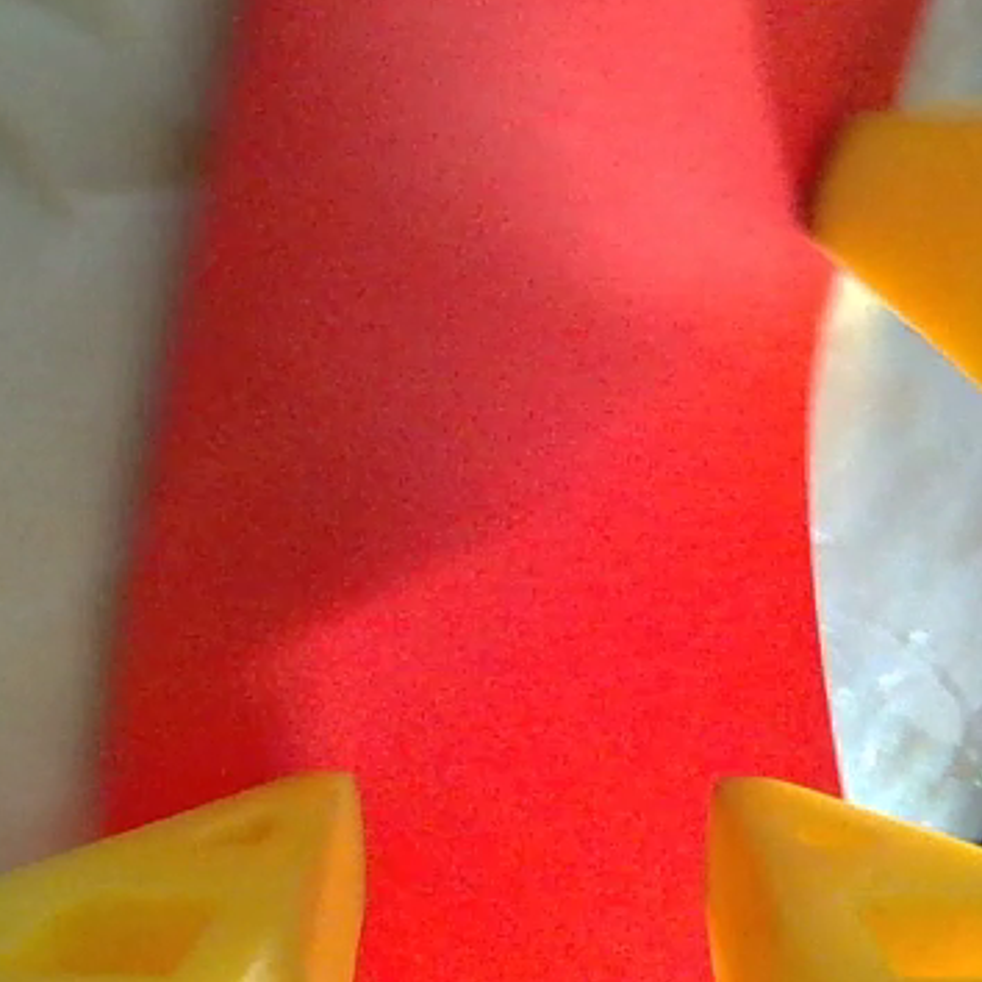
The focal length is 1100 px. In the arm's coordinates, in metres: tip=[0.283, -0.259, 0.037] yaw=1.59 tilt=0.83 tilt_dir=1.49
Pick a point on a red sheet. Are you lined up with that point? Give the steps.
Red sheet: at (472, 547)
Where the gripper would land if lowered straight down: (364, 701)
Gap right in the image ≈ 0.014 m
Gap up in the image ≈ 0.011 m
Image right, in the arm's axes = (cos(yaw), sin(yaw)) = (cos(1.59), sin(1.59)) = (-0.019, 1.000)
Image up, in the arm's axes = (-sin(yaw), cos(yaw)) = (-1.000, -0.019)
Move = gap right × image right + gap up × image up = 0.014 × (-0.019, 1.000) + 0.011 × (-1.000, -0.019) = (-0.011, 0.014) m
Target = tip + move = (0.283, -0.259) + (-0.011, 0.014) = (0.272, -0.245) m
Length of the move = √((-0.011)² + 0.014²) = 0.018 m
Lined up (within 0.02 m)? 0.018 < 0.02, so yes
